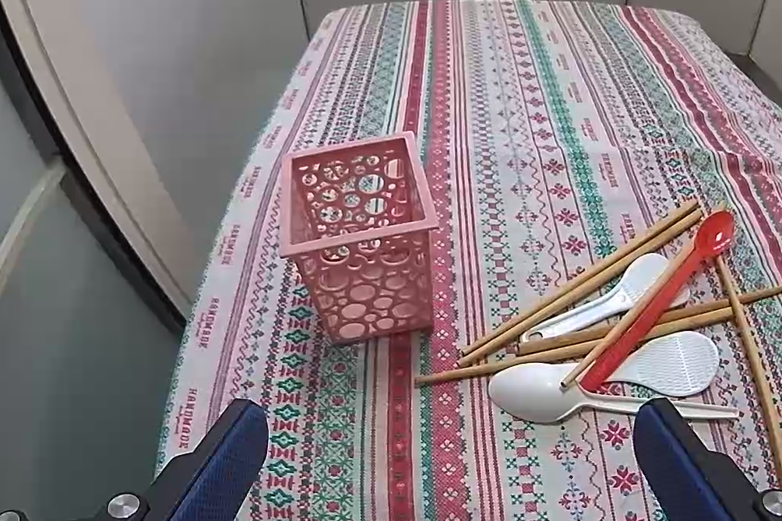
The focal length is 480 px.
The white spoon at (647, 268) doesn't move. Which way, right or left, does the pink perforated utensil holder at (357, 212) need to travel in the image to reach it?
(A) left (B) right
B
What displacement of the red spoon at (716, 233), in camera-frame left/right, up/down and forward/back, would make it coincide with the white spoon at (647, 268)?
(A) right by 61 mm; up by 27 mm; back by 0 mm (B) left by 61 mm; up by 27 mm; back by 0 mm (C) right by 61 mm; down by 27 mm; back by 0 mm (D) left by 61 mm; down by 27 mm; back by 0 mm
D
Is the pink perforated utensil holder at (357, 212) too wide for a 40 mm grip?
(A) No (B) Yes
B
